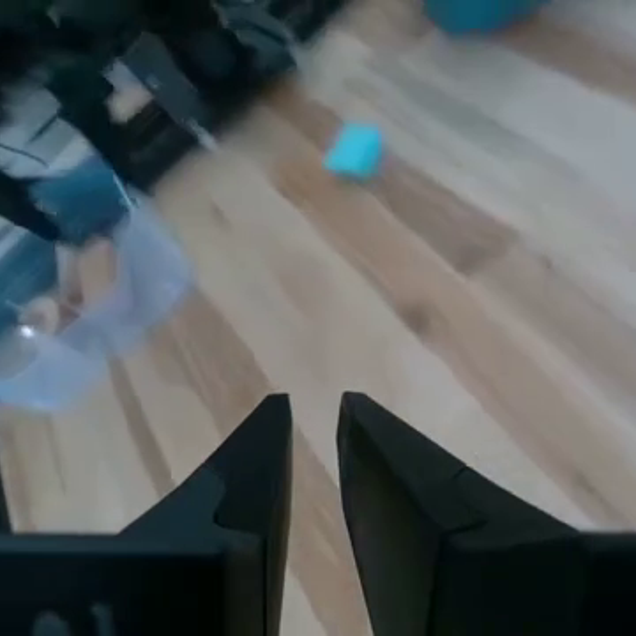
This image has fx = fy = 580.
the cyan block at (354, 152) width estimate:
3 cm.
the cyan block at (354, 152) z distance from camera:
39 cm.
